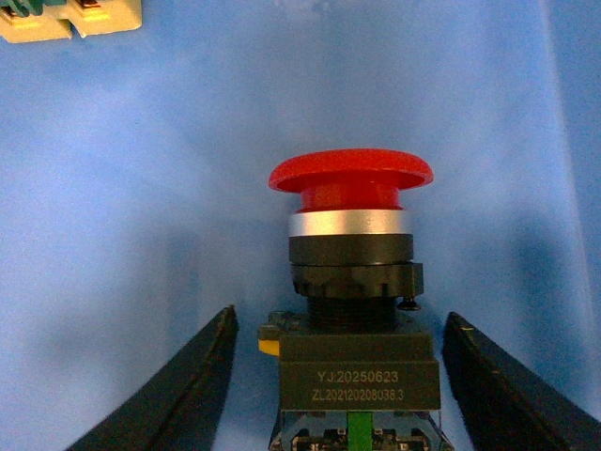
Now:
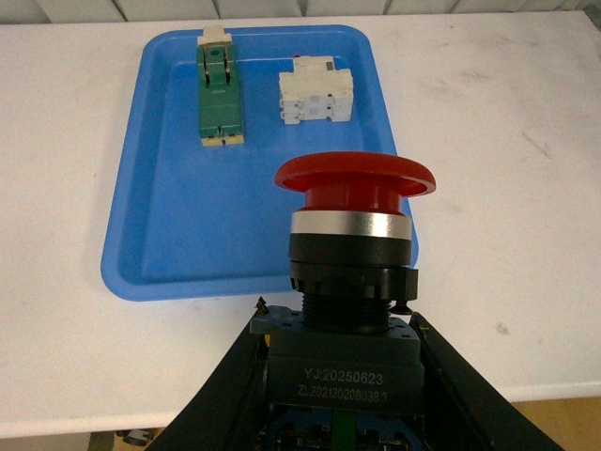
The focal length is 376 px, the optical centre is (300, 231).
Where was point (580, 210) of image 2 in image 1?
out of view
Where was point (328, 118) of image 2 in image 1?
out of view
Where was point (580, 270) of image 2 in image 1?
out of view
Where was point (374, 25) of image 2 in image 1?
out of view
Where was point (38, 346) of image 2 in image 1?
out of view
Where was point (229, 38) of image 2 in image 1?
out of view
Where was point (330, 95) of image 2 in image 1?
out of view
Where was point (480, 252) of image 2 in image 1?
out of view
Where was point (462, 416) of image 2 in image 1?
on the gripper
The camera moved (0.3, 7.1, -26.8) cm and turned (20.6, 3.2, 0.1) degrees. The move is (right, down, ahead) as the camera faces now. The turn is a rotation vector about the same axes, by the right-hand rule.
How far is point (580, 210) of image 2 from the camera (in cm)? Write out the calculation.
Match in image 1: out of view, so can't triangulate
Depth by eye: about 36.6 cm
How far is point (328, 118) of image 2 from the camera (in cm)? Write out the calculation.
Match in image 1: out of view, so can't triangulate
Depth by eye: about 41.2 cm
